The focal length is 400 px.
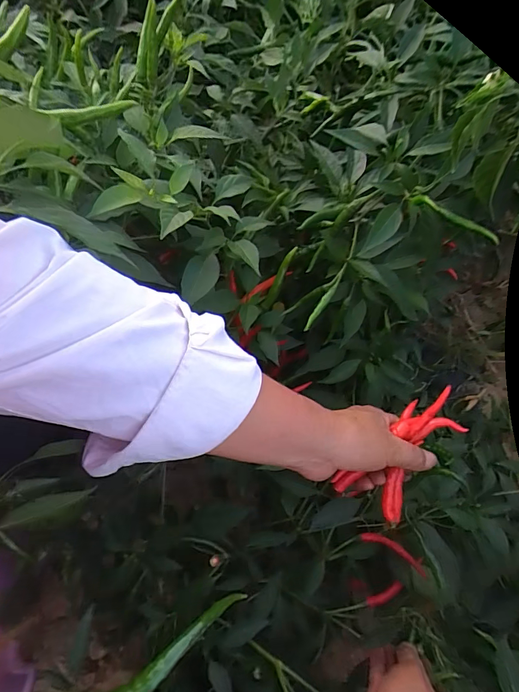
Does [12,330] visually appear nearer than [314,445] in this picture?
Yes

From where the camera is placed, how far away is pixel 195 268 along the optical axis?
1.136ft

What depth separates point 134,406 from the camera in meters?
0.232

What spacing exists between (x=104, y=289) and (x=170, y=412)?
79 mm

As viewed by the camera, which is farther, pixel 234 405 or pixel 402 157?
pixel 402 157

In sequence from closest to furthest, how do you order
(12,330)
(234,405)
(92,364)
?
(12,330)
(92,364)
(234,405)

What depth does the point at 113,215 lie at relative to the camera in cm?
35.0

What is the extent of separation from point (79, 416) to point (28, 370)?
43 mm

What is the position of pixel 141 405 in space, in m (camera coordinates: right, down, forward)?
(-0.069, 0.034, 0.233)

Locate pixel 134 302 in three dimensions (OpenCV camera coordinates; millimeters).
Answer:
(-71, -25, 226)

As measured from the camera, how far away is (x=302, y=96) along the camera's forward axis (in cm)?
44.3

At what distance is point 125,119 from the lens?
34.9 centimetres

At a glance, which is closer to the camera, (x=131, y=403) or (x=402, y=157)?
(x=131, y=403)

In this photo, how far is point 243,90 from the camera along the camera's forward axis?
0.498m

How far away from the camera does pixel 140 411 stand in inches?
9.24

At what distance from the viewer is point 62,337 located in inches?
7.93

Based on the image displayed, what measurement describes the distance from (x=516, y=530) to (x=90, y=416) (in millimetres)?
627

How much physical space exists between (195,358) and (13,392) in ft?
0.318

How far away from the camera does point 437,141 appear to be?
298 millimetres

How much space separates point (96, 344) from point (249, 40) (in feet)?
2.012

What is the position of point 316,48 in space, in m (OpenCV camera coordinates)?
(0.066, -0.343, 0.462)

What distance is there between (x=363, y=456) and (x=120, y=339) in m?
0.203

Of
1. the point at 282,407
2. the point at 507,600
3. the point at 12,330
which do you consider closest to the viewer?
the point at 12,330
